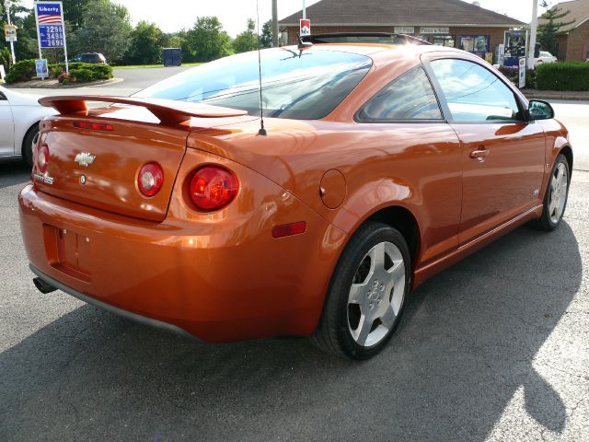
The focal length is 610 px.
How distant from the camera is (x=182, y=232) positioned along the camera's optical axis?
2365 mm

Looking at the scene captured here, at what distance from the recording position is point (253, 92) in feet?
10.7

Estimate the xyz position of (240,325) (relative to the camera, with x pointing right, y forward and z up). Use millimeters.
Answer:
(-223, 2533, -434)

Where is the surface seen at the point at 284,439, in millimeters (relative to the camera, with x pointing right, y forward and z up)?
(-39, 2465, -883)

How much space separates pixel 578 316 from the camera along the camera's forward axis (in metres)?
3.65

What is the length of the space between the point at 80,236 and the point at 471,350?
6.68 feet

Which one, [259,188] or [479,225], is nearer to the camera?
[259,188]

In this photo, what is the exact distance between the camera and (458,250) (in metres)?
3.73

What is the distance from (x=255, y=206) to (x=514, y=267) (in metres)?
2.80

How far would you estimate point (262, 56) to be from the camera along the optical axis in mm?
3869

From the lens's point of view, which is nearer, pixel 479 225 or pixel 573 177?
pixel 479 225

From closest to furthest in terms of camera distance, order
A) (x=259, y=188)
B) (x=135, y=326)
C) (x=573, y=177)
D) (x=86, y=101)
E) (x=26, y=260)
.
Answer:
(x=259, y=188), (x=86, y=101), (x=135, y=326), (x=26, y=260), (x=573, y=177)

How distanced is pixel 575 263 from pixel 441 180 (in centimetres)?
185

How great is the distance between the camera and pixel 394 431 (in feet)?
8.25

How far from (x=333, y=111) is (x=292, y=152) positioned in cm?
51

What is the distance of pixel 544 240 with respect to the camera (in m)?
5.15

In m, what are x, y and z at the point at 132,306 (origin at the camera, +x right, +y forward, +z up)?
(-0.68, 2.54, -0.35)

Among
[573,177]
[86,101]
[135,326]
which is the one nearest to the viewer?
[86,101]

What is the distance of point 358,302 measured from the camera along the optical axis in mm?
2953

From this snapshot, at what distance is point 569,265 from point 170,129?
3.32 meters

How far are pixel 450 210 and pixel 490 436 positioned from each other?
1.38m

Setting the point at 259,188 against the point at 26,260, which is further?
the point at 26,260

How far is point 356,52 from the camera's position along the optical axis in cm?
353
